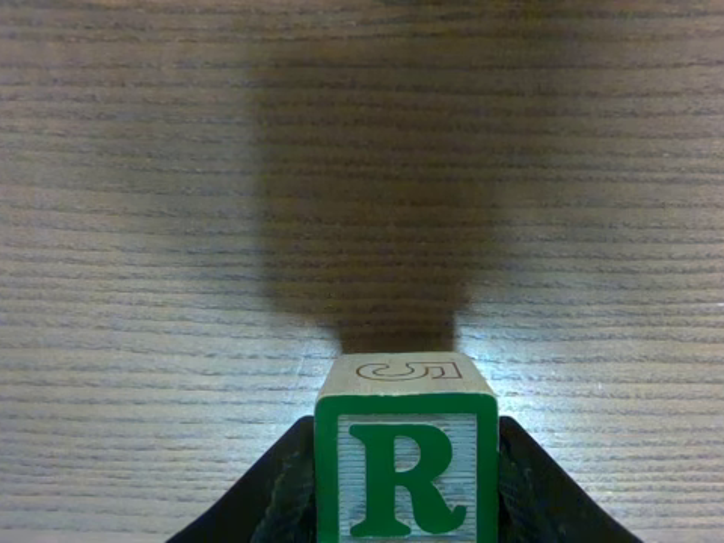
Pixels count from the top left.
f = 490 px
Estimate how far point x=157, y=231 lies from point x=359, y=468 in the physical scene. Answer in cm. Measured in 3D, the distance from point x=359, y=468 to point x=157, y=231 is 7.2 centimeters.
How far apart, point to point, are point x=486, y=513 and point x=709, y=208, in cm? The real-world distance between point x=486, y=513 and point x=709, y=208 is approximately 8.7 centimeters.
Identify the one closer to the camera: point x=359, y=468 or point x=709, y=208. For point x=359, y=468 versus point x=709, y=208, closer to the camera is point x=359, y=468.
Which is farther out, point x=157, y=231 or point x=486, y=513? Between point x=486, y=513 and point x=157, y=231, the one that lies farther from the camera is point x=157, y=231.
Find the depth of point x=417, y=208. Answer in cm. In camera coordinates, point x=417, y=208 has a depth of 11.2 centimeters.
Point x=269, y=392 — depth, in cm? The camera is separated from point x=269, y=392 by 12.5 centimeters.
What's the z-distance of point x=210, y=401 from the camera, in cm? Relative to the camera, point x=210, y=401 sits at a depth of 12.6 centimeters.
